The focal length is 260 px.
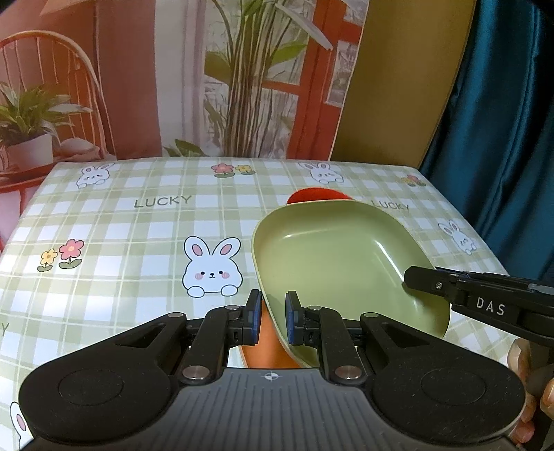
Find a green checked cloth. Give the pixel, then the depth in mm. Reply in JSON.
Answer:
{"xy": [138, 243], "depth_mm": 297}

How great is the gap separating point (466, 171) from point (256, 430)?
0.715 metres

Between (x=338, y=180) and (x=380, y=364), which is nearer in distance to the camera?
(x=380, y=364)

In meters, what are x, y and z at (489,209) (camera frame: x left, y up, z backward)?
(-0.559, 0.056, -0.490)

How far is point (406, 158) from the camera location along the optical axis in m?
0.615

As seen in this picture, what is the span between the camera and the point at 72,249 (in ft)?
0.869

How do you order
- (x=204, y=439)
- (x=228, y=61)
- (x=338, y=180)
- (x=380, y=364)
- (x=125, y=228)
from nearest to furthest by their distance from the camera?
(x=204, y=439) < (x=380, y=364) < (x=125, y=228) < (x=228, y=61) < (x=338, y=180)

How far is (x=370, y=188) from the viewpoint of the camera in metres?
0.484

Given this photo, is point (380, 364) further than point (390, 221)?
No

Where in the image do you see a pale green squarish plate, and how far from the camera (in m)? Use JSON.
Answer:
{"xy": [342, 256], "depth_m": 0.195}

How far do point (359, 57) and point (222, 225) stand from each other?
16.50 inches

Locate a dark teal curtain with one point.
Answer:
[501,121]

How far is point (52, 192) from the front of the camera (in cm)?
33.5

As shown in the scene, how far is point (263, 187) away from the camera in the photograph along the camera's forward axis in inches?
16.85

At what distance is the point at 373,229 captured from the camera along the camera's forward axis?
0.699 feet

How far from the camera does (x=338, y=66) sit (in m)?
0.419

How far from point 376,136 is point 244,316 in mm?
584

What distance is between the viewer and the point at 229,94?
0.432 metres

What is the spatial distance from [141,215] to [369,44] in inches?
20.42

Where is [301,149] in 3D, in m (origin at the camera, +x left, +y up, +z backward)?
(-0.064, 0.180, -0.553)
